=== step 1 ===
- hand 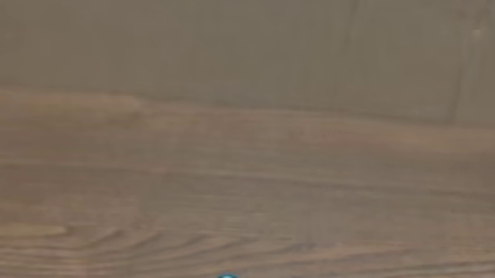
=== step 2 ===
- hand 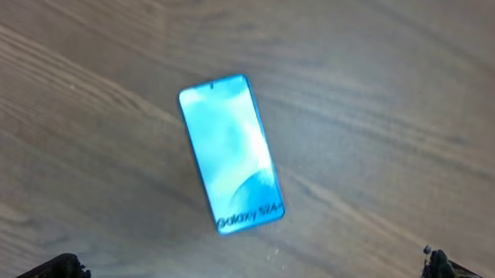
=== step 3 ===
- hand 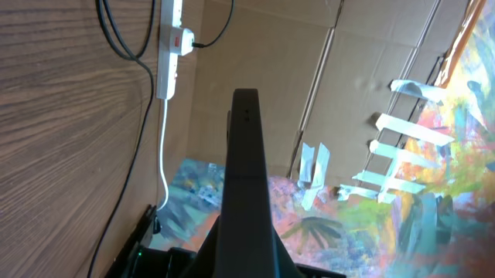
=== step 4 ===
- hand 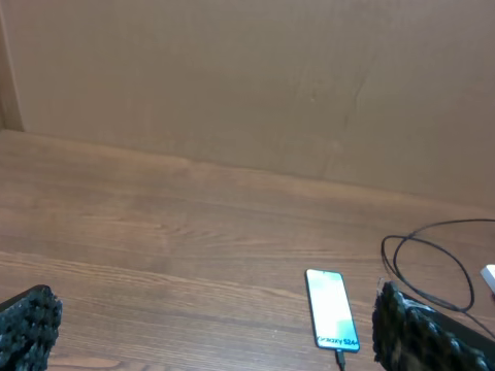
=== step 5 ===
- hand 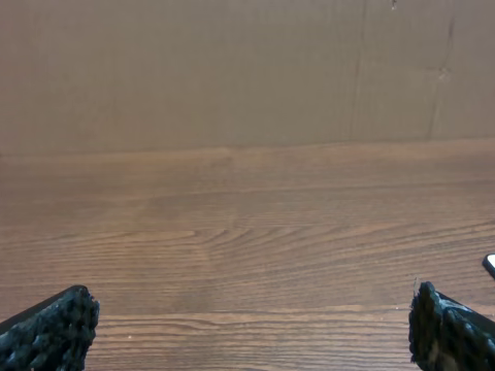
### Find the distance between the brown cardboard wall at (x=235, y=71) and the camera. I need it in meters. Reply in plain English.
Somewhere near 0.570 m.

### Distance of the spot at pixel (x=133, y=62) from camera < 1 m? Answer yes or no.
Yes

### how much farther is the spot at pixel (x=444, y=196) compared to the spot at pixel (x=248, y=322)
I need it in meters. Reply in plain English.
About 0.151 m.

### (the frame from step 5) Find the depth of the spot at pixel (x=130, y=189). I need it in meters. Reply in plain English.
The camera is 0.512 m from the spot at pixel (x=130, y=189).

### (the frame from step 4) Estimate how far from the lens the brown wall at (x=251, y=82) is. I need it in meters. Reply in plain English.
Roughly 0.785 m.

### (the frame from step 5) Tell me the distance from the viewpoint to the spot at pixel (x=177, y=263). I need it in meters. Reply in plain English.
0.362 m or so.

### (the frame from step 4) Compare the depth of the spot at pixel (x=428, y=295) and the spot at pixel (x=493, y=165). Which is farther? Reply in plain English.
The spot at pixel (x=493, y=165) is more distant.

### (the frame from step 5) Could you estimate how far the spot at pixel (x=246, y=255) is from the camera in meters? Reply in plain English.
Roughly 0.365 m from the viewpoint.

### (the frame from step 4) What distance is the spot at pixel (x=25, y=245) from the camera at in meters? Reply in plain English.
The depth is 0.593 m.

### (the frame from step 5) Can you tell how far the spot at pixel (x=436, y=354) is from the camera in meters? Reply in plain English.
Approximately 0.083 m.

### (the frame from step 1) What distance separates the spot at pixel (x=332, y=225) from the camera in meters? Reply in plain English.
Looks like 0.434 m.

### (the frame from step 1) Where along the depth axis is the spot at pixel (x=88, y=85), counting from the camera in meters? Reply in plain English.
Roughly 0.615 m.

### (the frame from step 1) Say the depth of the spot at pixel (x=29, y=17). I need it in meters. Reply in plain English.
I'd estimate 0.580 m.

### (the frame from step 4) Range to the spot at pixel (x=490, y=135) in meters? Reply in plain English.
Roughly 0.887 m.

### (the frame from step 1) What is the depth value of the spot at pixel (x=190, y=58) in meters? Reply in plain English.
0.610 m.

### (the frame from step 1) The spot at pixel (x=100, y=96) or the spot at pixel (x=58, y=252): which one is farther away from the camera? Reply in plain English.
Farther: the spot at pixel (x=100, y=96)

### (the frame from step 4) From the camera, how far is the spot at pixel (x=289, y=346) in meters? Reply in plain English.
About 0.565 m from the camera.

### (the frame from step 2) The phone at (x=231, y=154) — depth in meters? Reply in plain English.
0.374 m.

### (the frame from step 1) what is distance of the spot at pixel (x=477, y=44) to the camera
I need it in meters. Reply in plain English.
It's 0.624 m away.

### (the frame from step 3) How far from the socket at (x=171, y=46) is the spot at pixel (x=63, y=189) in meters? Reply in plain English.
About 0.311 m apart.

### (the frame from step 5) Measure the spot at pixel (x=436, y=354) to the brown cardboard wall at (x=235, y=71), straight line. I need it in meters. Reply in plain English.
Approximately 0.545 m.

